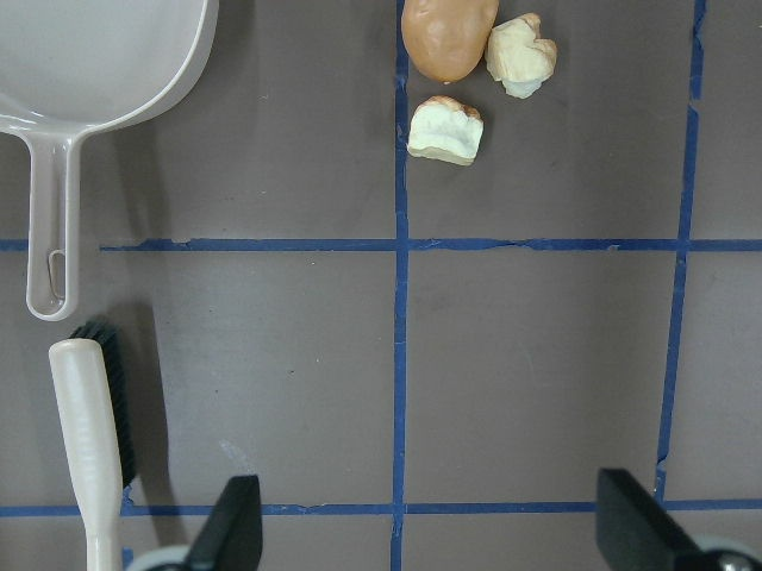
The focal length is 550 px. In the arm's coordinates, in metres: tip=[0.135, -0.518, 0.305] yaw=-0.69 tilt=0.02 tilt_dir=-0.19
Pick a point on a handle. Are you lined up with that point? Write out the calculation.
Handle: pixel (54, 196)
Going straight down, the gripper lands at: (390, 317)
Error right in the image ≈ -0.234 m
Error up in the image ≈ 0.103 m
Image right, in the arm's axes = (cos(yaw), sin(yaw)) = (cos(-0.69), sin(-0.69)) = (0.771, -0.637)
Image up, in the arm's axes = (-sin(yaw), cos(yaw)) = (0.637, 0.771)
Move = error right * image right + error up * image up = -0.234 * (0.771, -0.637) + 0.103 * (0.637, 0.771) = (-0.115, 0.228) m
New position = tip + move = (0.135, -0.518) + (-0.115, 0.228) = (0.020, -0.290) m
Length of the move = sqrt((-0.115)^2 + 0.228^2) = 0.255 m
Lined up (within 0.02 m)? 0.255 >= 0.02, so no
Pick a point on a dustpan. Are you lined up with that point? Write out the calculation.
Dustpan: pixel (88, 66)
Going straight down, the gripper lands at: (390, 317)
Error right in the image ≈ -0.233 m
Error up in the image ≈ 0.208 m
Image right, in the arm's axes = (cos(yaw), sin(yaw)) = (cos(-0.69), sin(-0.69)) = (0.771, -0.637)
Image up, in the arm's axes = (-sin(yaw), cos(yaw)) = (0.637, 0.771)
Move = error right * image right + error up * image up = -0.233 * (0.771, -0.637) + 0.208 * (0.637, 0.771) = (-0.047, 0.309) m
New position = tip + move = (0.135, -0.518) + (-0.047, 0.309) = (0.088, -0.209) m
Length of the move = sqrt((-0.047)^2 + 0.309^2) = 0.313 m
Lined up (within 0.02 m)? 0.313 >= 0.02, so no
